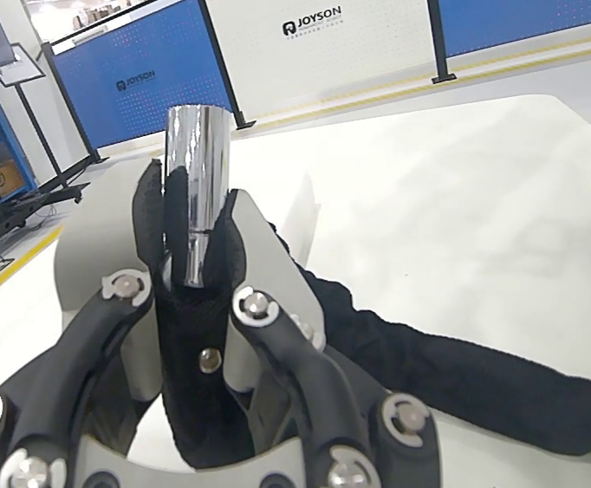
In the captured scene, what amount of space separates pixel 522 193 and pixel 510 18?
2.935m

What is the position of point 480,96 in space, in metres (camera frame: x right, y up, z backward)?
(1.012, 0.816, -2.480)

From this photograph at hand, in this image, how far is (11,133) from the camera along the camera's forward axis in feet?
9.072

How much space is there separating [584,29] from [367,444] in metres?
3.420

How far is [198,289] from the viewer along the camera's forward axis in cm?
10.7

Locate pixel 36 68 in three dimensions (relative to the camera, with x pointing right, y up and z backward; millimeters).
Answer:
(-1906, 1310, -2662)

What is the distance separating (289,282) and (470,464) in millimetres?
148

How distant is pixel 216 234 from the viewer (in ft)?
0.358

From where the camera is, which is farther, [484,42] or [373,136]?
[484,42]

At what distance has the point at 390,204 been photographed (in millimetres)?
412

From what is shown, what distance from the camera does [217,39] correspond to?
301.6 centimetres

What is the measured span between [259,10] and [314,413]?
3305mm

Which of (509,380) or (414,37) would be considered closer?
(509,380)

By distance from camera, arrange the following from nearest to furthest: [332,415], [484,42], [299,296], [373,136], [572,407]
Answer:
1. [332,415]
2. [299,296]
3. [572,407]
4. [373,136]
5. [484,42]

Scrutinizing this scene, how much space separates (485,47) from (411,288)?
10.077ft

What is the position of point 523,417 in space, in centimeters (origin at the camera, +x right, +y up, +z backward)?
(9.7, -7.4, -20.7)

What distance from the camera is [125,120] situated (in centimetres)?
345.7

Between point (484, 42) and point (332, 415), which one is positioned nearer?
point (332, 415)

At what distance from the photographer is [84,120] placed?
3.510 m

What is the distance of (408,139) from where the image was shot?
54.8 cm

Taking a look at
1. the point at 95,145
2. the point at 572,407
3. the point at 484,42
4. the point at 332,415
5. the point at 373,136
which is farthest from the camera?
the point at 95,145

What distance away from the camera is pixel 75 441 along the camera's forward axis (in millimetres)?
62

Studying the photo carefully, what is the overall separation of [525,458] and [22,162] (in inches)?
139.75
